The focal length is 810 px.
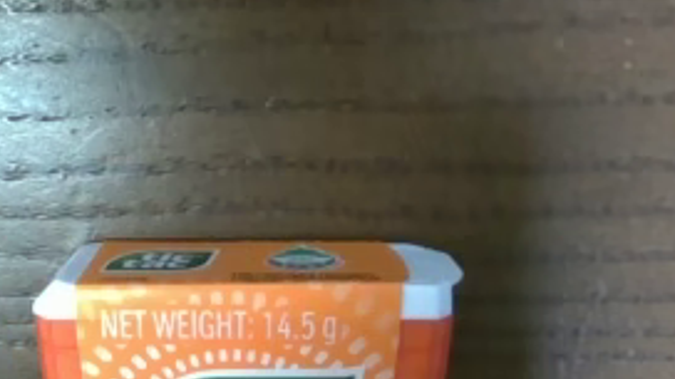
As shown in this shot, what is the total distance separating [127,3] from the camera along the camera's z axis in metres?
0.076

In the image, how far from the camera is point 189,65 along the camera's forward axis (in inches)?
3.06

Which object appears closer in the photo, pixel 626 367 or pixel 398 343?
pixel 398 343

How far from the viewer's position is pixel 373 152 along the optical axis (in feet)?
0.271

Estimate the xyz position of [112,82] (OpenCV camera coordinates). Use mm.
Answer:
(-22, -10, 77)

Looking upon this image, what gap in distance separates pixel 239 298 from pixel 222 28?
0.027m

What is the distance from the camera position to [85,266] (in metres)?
0.072

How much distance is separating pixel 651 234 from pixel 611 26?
22 millimetres

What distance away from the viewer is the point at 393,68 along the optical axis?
0.082 metres

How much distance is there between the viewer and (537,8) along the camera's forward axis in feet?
0.274

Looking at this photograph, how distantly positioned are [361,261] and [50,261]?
0.031 metres

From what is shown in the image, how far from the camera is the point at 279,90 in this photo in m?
0.080

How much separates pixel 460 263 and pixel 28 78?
47 millimetres

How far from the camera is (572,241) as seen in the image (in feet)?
0.290

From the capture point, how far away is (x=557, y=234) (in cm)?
8.8

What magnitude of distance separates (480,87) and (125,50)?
0.035 metres

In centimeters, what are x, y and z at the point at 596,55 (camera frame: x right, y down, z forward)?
(2.5, -1.3, 8.5)

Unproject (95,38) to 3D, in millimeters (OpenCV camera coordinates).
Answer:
(-23, -14, 76)

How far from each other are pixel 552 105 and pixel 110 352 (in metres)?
0.050
